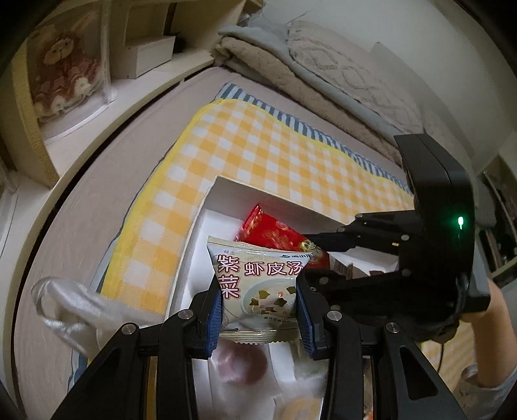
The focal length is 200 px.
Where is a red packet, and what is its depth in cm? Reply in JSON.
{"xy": [261, 229], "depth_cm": 16.9}
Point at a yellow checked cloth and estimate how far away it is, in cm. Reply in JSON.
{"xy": [232, 139], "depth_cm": 26.7}
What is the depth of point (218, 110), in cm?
28.1
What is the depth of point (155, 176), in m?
0.184
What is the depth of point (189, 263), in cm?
16.8
